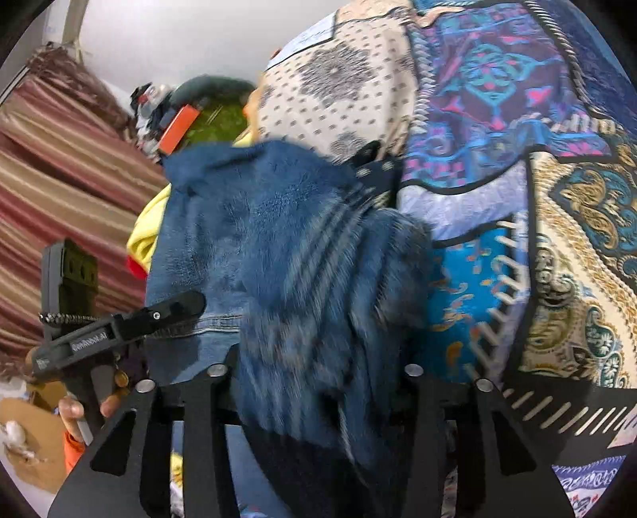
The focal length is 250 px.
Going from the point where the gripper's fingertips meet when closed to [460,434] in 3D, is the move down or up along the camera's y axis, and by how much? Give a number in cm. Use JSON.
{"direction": "down", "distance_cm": 1.8}

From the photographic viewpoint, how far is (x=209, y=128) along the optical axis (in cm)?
112.2

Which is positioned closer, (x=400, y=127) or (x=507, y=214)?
(x=507, y=214)

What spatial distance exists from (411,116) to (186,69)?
160.8 cm

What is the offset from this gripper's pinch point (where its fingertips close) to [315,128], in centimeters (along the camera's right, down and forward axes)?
(0.5, -19.6, 13.2)

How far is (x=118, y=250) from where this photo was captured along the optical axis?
1.188 metres

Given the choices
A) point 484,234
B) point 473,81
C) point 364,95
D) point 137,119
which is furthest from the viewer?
point 137,119

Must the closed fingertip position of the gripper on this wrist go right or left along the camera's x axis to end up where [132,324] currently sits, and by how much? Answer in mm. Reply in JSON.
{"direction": "left", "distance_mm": 117}

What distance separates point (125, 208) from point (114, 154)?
39.5 cm

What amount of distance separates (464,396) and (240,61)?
1.547m

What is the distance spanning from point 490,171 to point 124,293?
1.765 m

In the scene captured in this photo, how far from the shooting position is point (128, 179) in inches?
48.34

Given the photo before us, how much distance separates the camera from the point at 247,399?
0.069 m

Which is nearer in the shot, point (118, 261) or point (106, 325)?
point (106, 325)

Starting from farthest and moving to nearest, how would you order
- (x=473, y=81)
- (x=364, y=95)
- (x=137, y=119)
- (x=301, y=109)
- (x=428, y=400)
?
(x=137, y=119), (x=301, y=109), (x=364, y=95), (x=473, y=81), (x=428, y=400)

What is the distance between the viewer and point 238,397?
70 mm

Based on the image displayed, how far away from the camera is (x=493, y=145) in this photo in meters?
0.097

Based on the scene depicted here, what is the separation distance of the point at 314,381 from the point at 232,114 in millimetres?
1553

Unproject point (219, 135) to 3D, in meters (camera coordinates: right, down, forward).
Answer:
(-0.506, -0.713, 1.170)

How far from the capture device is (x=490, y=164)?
97 millimetres

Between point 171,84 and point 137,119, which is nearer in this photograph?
point 171,84

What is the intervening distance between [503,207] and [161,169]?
5.772 feet

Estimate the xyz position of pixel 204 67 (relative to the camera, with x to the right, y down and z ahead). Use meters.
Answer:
(-0.631, -1.167, 1.012)

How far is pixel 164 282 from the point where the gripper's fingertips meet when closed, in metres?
0.121

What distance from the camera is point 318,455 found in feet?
0.207

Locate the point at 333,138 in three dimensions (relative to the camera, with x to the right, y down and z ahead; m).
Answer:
(0.025, -0.143, 0.255)

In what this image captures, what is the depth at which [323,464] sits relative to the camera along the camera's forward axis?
0.203 ft
